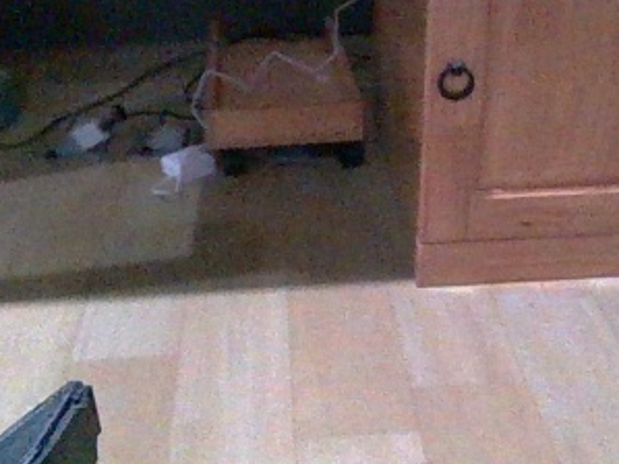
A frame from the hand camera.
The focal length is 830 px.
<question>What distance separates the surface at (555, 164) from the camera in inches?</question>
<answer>38.8 in</answer>
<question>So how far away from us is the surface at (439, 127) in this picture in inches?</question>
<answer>37.8 in</answer>
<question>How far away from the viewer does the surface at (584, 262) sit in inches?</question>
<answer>41.4 in</answer>
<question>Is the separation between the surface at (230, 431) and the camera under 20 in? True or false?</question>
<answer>false</answer>
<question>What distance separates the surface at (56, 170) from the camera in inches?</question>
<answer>53.9 in</answer>
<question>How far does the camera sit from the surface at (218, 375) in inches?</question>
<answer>36.3 in</answer>
